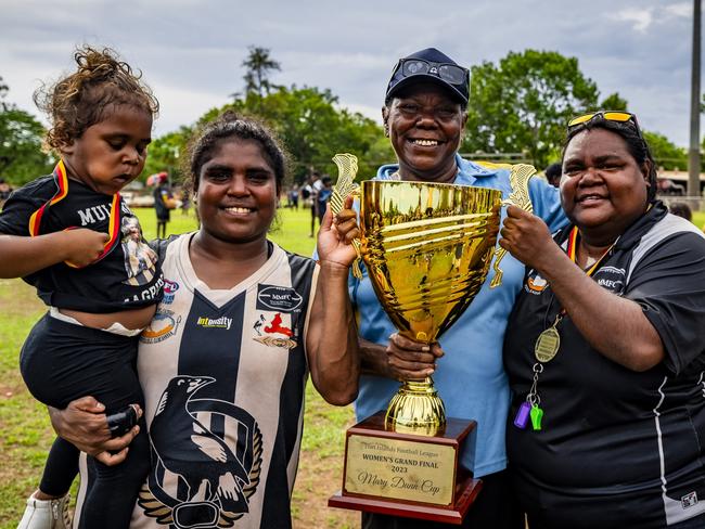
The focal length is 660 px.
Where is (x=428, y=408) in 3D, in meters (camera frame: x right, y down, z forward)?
(0.22, 0.42, 1.91)

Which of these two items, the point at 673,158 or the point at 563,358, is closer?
the point at 563,358

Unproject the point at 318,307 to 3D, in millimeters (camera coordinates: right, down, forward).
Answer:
(-104, 130, 1996)

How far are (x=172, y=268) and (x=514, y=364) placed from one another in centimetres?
112

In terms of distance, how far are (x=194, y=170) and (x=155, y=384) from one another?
704 millimetres

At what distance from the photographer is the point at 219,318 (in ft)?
6.48

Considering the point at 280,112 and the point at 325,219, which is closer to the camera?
the point at 325,219

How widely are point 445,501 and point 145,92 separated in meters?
1.50

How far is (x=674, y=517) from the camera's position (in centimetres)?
181

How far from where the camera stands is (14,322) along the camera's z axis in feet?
27.8

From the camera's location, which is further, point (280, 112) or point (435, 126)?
point (280, 112)

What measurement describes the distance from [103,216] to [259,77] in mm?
53416

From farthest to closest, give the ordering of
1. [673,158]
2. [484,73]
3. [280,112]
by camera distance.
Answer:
1. [673,158]
2. [280,112]
3. [484,73]

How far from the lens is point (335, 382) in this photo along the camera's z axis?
1.97 m

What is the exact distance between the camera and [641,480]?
183 centimetres

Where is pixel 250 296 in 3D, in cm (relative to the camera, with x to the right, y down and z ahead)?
(-32, 10, 203)

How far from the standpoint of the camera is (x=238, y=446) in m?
1.92

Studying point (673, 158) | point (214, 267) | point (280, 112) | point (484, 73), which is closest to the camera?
point (214, 267)

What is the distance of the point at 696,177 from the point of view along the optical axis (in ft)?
99.1

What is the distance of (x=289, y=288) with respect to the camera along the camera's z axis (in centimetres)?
207

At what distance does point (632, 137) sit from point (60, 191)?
1697 mm

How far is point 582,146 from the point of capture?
6.57ft

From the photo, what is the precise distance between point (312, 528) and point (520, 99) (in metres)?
36.6
